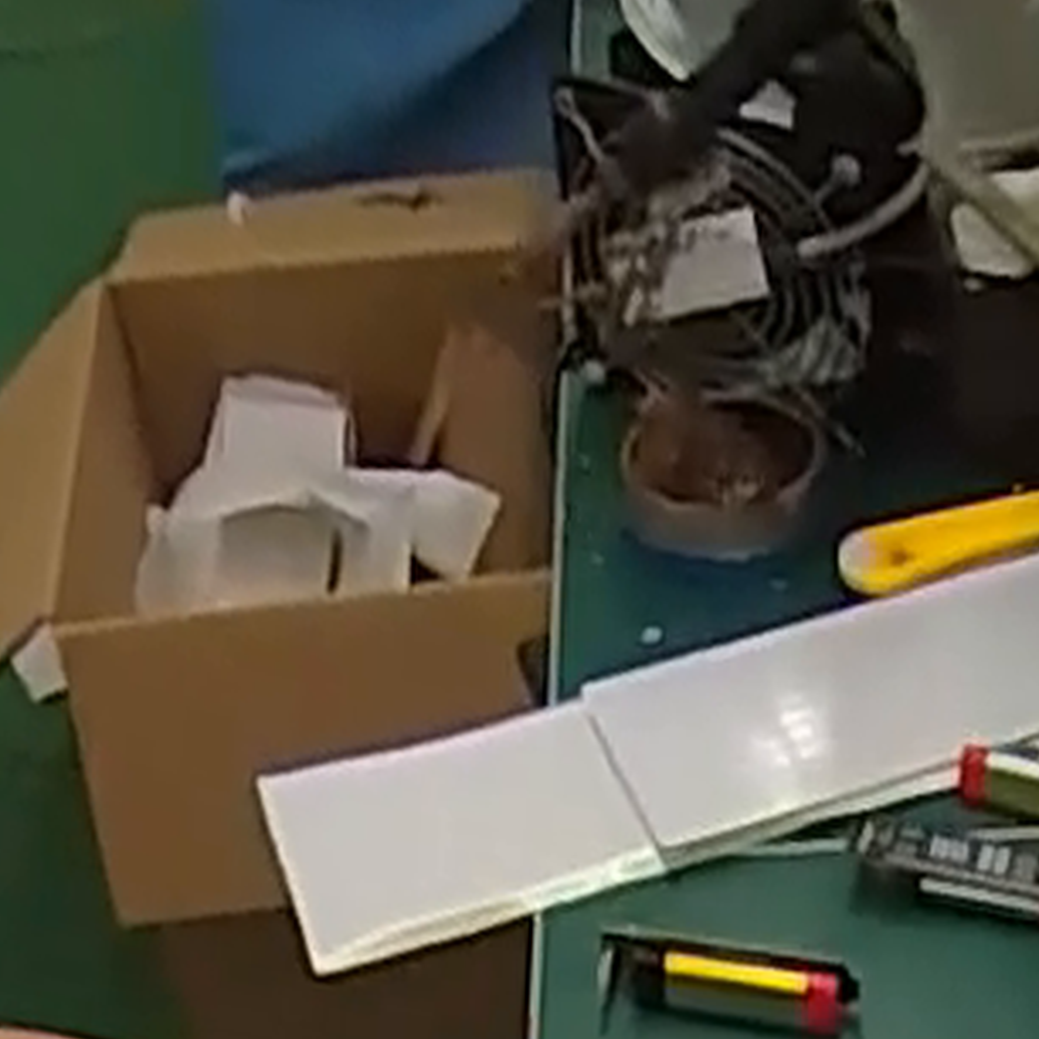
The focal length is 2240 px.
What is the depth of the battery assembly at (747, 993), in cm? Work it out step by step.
Opposite edges: (604, 966), (858, 1005)
Physical size ≈ 6.6 cm
Apparent size = √((858 − 604)² + (1005 − 966)²) = 257 px
Distance = focal length × physical size ÷ apparent size = 2240 × 6.6 ÷ 257 = 57.5 cm
